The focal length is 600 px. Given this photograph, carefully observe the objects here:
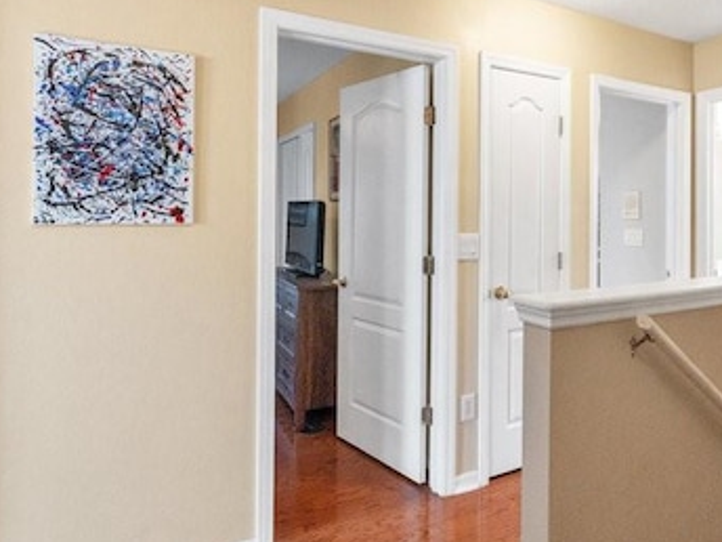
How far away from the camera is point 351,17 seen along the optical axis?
2.39 m

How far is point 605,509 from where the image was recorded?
158 centimetres

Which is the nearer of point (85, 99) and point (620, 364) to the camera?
point (620, 364)

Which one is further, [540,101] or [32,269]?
[540,101]

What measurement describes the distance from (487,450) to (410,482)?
402mm

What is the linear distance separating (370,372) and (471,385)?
2.02ft

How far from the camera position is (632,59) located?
312cm

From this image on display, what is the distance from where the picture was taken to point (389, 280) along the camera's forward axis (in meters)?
3.04

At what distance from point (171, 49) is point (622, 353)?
1756mm

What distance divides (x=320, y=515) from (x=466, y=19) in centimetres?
227

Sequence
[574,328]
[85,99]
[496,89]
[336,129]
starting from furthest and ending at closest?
1. [336,129]
2. [496,89]
3. [85,99]
4. [574,328]

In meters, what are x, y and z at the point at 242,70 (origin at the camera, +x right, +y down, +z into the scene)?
(-0.42, -0.73, 2.22)

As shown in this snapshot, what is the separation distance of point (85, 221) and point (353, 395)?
5.88 feet

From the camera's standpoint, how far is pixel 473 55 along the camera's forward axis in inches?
105

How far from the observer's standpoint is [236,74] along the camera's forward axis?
2.21 meters

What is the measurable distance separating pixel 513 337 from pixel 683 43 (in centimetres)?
213

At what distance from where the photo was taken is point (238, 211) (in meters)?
2.26

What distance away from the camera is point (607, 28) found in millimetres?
3016

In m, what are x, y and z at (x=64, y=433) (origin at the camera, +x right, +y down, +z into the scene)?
(-0.89, 0.49, 2.11)

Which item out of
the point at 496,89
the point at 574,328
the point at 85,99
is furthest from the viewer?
the point at 496,89

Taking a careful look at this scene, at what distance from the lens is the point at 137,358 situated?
85.5 inches

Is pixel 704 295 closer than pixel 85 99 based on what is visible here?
Yes

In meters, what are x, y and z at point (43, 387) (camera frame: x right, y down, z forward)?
(-0.94, 0.34, 2.07)
